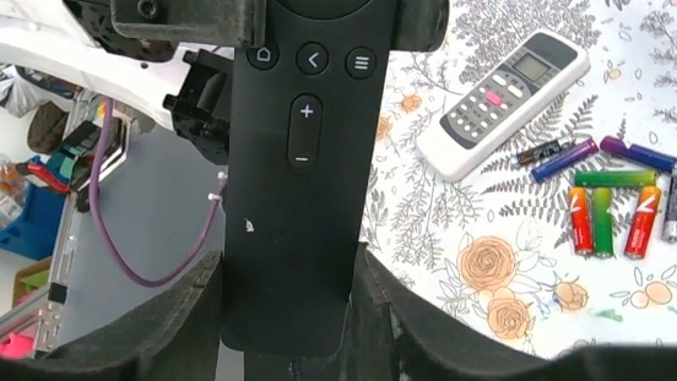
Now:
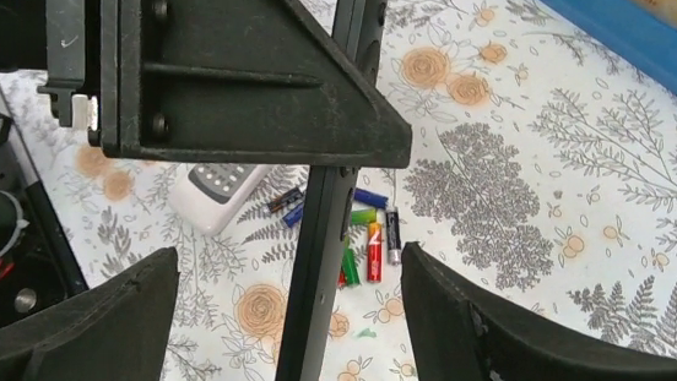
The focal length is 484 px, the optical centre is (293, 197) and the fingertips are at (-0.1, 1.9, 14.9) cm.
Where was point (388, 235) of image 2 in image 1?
[668, 204]
